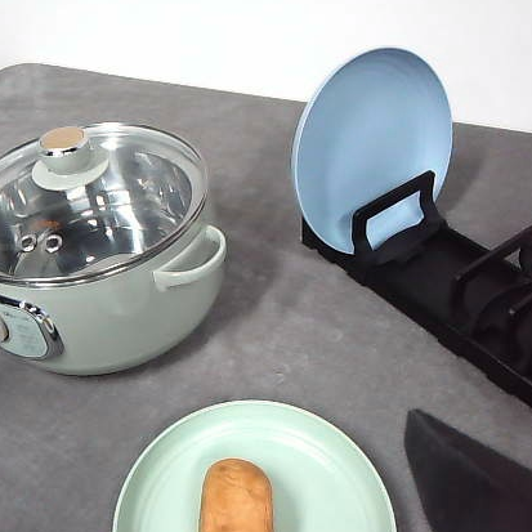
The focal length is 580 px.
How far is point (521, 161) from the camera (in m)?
0.707
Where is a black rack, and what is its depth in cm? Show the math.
Position in the image: (522, 331)
Edges: (443, 343), (529, 227)
Size in the image = √((529 − 443)² + (343 − 227)²) = 144 px
Real size ≈ 12.5 cm
Distance = focal length × real size ÷ size in the image = 580 × 12.5 ÷ 144 = 50.3 cm
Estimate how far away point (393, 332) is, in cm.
55.1
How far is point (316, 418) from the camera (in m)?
0.467
